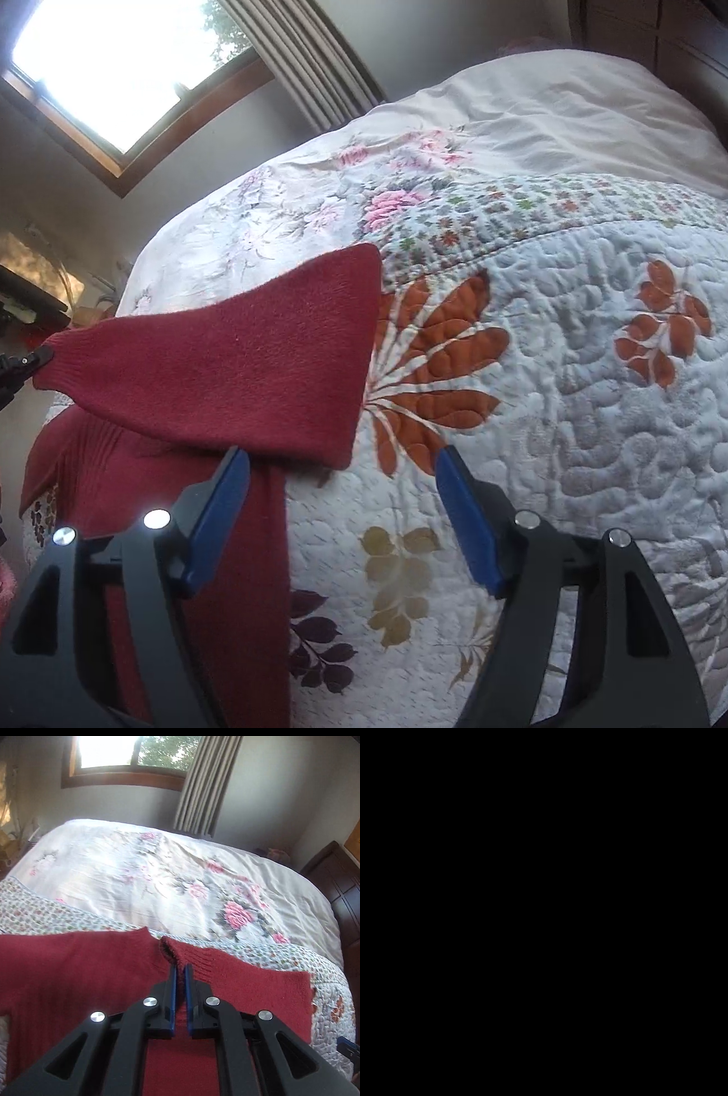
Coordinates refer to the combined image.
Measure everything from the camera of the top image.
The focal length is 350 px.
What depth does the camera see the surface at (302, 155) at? 34.1 inches
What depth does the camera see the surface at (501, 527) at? 2.9 inches
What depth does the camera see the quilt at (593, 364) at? 7.1 inches
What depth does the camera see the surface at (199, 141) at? 57.2 inches
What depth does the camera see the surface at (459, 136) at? 22.8 inches
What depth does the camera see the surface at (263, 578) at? 6.9 inches
